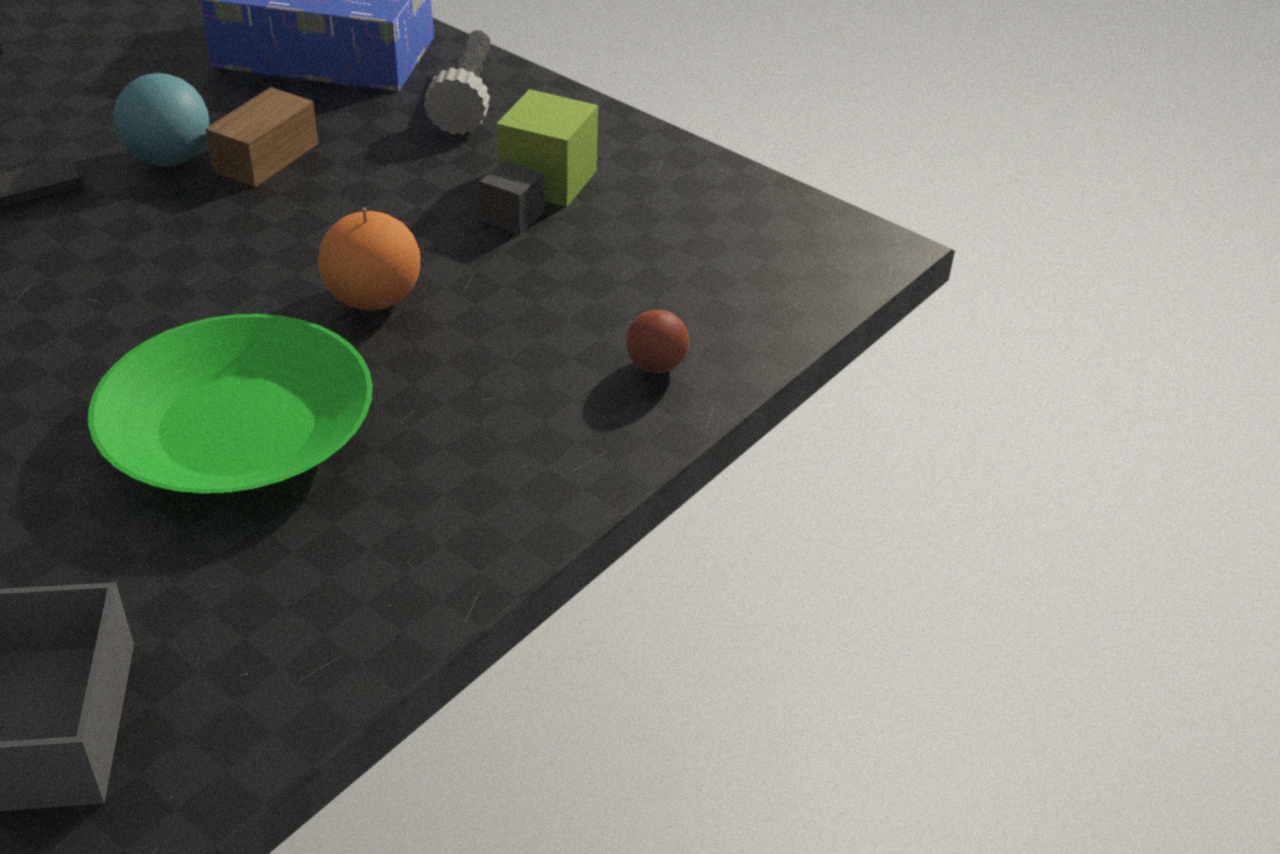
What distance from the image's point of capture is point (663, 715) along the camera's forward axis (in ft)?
5.37

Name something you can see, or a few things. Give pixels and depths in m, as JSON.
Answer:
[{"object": "bolt", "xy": [461, 89], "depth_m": 1.112}, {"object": "block", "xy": [262, 136], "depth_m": 1.058}]

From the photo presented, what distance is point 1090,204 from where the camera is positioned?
8.120ft

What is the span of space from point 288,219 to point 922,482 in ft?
3.67

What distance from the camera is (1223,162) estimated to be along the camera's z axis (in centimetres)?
259.7

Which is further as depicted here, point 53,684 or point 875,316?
point 875,316

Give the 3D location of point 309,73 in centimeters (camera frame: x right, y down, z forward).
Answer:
(-27.0, -28.8, 118.9)

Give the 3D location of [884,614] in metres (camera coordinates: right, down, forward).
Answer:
(0.295, 0.227, 1.762)

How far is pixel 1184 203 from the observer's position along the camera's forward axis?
2489mm

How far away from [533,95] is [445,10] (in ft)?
6.47

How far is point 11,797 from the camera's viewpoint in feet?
2.18

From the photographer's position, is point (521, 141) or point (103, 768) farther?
point (521, 141)

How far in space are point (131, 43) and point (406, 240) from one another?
45.1 centimetres

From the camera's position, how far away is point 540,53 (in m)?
2.81

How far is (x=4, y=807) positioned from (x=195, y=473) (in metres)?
0.23

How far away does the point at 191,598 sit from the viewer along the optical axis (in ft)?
2.53

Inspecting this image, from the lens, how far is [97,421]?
2.747 ft

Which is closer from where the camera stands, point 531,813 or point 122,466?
point 122,466
